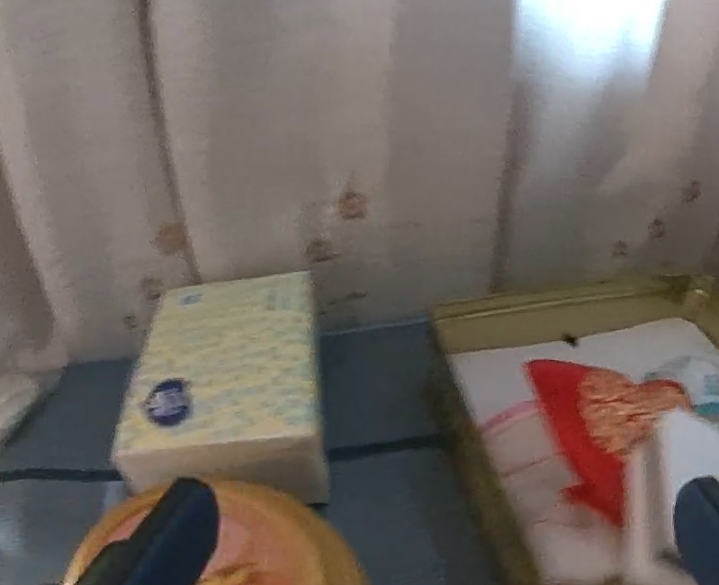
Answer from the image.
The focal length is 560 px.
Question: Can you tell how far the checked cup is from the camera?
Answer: I can't tell, because I don't see any checked cup.

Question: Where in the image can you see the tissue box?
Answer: <227, 386>

